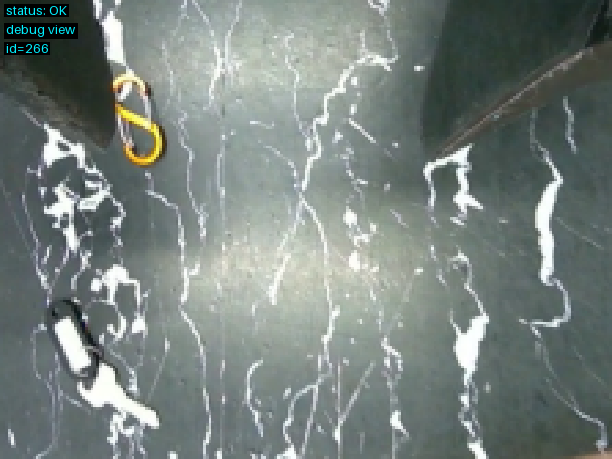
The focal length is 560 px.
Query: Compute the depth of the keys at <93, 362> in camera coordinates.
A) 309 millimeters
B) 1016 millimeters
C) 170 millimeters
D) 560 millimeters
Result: A)
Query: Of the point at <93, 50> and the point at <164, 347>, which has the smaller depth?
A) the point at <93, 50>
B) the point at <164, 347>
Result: A)
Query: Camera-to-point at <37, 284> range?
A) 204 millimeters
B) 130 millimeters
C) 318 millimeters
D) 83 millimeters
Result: C)
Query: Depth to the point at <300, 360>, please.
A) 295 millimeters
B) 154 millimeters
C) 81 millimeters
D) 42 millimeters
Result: A)
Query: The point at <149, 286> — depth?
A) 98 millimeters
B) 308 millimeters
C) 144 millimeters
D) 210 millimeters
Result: B)
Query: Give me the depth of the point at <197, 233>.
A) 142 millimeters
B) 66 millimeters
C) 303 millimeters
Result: C)
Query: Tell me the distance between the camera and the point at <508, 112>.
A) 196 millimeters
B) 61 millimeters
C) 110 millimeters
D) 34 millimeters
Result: C)
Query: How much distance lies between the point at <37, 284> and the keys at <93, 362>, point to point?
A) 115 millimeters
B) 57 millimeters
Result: B)
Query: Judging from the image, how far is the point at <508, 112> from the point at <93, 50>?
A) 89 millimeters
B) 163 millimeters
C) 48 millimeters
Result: A)
